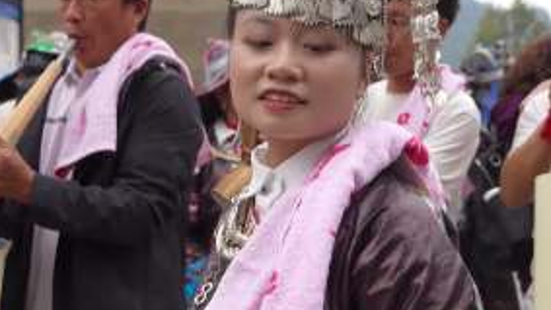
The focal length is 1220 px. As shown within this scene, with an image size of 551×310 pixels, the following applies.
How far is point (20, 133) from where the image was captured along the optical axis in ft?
9.95

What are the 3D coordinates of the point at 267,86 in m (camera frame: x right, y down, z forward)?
(-0.01, -0.10, 1.84)

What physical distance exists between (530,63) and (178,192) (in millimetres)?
2849

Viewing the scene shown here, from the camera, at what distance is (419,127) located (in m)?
3.94

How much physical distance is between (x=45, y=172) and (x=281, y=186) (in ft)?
4.40

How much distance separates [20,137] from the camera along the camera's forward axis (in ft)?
10.4

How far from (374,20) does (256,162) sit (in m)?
0.32

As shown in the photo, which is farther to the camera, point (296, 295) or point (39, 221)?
point (39, 221)

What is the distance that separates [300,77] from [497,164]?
12.5 feet

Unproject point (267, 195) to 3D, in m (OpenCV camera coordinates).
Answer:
(-0.01, 0.06, 1.91)

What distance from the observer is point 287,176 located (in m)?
1.90

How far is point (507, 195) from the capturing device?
3.28m

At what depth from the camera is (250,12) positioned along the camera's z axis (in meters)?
1.87

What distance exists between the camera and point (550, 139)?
3073mm

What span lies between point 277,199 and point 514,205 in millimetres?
1590

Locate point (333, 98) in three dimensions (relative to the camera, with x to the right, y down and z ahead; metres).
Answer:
(0.09, -0.09, 1.85)

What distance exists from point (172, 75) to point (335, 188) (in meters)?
1.39

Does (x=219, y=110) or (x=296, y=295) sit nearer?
(x=296, y=295)

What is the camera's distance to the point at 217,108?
220 inches

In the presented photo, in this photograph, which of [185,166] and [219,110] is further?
[219,110]

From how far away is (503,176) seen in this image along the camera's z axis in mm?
3246

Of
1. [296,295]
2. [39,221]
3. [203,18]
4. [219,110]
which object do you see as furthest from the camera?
[203,18]

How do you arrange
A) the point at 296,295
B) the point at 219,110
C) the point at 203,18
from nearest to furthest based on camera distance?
the point at 296,295
the point at 219,110
the point at 203,18
